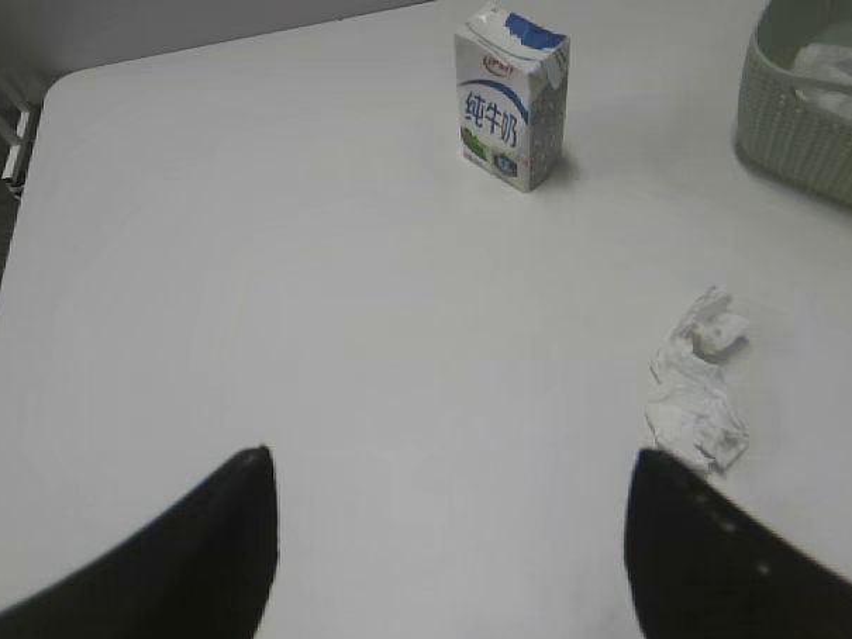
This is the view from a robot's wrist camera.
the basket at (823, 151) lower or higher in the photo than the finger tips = higher
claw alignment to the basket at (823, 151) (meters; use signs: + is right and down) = [0.222, -0.020]
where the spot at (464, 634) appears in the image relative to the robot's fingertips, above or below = below
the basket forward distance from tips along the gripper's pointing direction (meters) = 0.319
